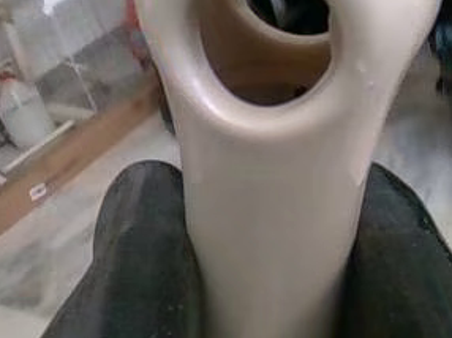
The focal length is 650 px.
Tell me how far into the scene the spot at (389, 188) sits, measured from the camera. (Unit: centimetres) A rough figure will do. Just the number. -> 9
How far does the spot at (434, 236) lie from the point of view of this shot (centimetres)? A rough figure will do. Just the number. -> 8
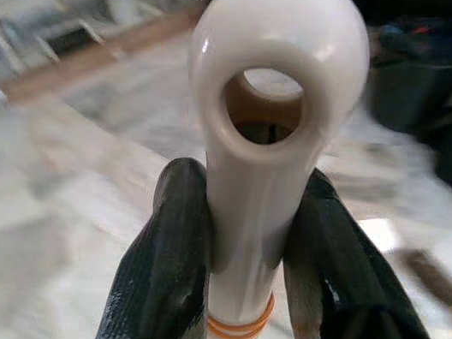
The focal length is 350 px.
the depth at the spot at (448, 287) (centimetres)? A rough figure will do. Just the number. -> 79
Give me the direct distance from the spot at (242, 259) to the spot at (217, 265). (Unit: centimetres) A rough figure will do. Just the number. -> 1
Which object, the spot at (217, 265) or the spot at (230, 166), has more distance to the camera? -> spot at (217, 265)
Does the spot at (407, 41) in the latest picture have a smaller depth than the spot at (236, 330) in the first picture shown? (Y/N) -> N
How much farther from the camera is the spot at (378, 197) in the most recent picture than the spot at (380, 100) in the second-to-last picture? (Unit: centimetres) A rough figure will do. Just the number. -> 90
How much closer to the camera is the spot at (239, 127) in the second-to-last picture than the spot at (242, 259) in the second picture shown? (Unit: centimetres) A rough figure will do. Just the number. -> 2
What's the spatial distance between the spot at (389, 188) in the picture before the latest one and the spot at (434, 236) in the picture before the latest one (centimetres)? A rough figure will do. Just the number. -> 1
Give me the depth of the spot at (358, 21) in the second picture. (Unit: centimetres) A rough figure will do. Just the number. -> 7
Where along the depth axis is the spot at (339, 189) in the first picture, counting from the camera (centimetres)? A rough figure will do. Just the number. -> 7
